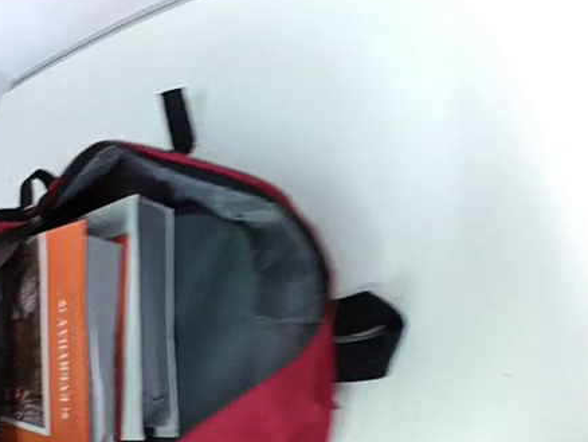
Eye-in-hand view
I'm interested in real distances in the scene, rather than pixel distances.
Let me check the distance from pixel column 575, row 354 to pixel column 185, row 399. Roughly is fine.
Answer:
I get 10 inches.
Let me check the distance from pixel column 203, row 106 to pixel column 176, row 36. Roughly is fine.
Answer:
I get 5 inches.
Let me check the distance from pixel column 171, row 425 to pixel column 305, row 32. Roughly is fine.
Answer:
I get 13 inches.
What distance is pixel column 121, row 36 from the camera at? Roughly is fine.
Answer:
Maybe 21 inches.
